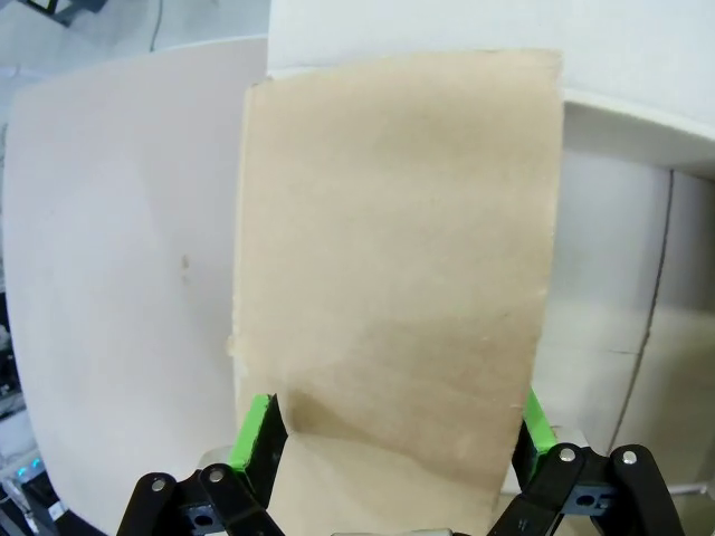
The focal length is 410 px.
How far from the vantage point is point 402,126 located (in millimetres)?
120

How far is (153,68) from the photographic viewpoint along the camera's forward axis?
27.5cm

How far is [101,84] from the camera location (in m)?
0.29

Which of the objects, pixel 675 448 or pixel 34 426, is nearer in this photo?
pixel 675 448

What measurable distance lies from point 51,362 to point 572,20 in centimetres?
53.7

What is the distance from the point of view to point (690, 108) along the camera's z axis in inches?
4.65

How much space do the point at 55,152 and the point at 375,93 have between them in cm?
37.1

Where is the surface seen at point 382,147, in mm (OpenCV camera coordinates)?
(8, -40, 124)

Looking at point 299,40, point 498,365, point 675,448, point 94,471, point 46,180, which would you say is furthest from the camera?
point 94,471

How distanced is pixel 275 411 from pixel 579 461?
0.10 m

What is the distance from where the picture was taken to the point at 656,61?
4.58 inches

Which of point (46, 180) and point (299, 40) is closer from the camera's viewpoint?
point (299, 40)

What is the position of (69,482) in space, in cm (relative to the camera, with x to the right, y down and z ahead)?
(-40.1, 29.2, 40.8)

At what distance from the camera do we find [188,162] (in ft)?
0.92

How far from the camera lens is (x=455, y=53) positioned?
10.8 cm

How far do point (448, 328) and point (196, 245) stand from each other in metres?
0.23

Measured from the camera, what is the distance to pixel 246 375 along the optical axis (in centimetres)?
17.1

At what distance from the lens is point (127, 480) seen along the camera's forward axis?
1.197 ft

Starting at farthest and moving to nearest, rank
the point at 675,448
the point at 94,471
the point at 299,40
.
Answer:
the point at 94,471
the point at 675,448
the point at 299,40

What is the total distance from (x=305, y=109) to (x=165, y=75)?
216 millimetres

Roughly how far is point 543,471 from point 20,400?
84.27 inches

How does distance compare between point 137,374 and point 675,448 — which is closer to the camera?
point 675,448

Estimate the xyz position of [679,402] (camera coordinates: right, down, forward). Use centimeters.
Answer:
(23.8, 9.5, 22.1)
